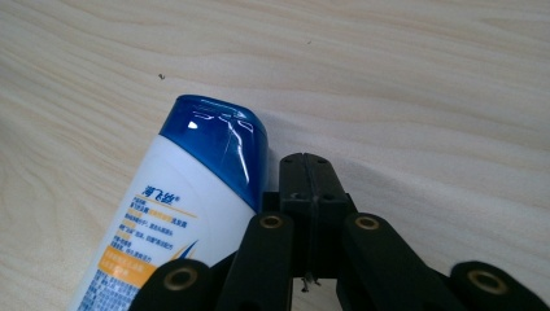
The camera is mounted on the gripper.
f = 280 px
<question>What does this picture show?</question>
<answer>A white bottle with a blue cap and Chinese writing lies on a light wood-grain surface, next to a black robot gripper.</answer>
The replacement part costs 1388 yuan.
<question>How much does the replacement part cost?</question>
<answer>The replacement part costs 1388 yuan.</answer>
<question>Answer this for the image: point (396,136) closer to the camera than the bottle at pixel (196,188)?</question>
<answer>No.</answer>
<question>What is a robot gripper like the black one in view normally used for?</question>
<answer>It is used for grasping and moving objects.</answer>
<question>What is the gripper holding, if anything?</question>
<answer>Nothing, its jaws are closed.</answer>
